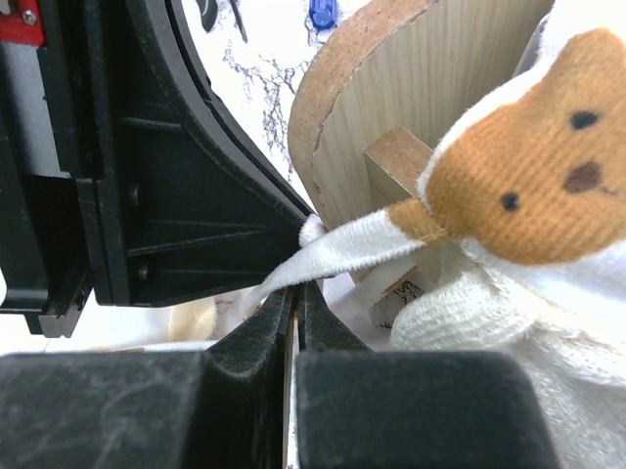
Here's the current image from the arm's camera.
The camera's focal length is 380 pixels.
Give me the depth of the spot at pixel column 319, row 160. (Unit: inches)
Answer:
Approximately 3.6in.
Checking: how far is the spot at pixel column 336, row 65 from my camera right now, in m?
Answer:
I'd estimate 0.080m.
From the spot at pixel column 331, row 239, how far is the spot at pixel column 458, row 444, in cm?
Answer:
Best guess: 6.9cm.
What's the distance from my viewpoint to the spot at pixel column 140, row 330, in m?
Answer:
Roughly 0.184m.
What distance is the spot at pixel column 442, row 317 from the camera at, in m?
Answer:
That's 0.078m.
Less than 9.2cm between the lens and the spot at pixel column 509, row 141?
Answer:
yes
